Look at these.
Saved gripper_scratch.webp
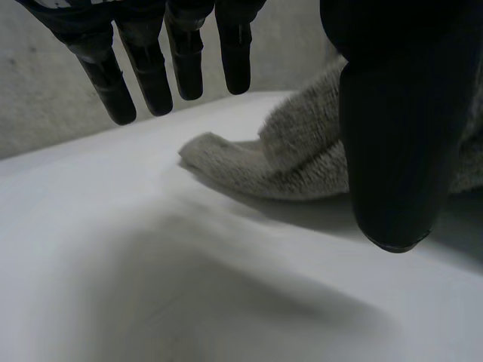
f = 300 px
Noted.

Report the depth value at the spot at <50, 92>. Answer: 543 mm
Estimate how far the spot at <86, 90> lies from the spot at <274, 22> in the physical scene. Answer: 611 mm
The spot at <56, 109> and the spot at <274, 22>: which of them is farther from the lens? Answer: The spot at <274, 22>
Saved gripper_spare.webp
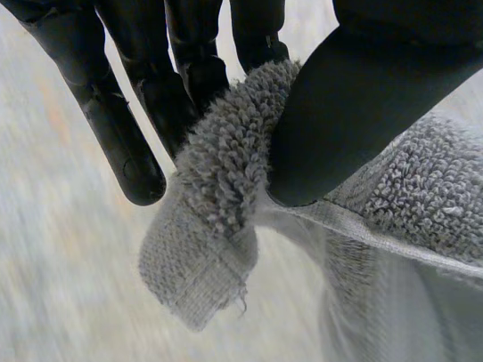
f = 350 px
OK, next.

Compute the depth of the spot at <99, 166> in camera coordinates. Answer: 548 mm
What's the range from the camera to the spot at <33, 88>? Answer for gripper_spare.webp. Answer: 553 mm
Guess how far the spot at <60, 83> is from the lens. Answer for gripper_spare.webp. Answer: 561 mm
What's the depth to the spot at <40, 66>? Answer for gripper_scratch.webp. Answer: 525 mm
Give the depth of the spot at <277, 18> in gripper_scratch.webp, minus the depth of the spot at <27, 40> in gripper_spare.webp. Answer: 353 mm
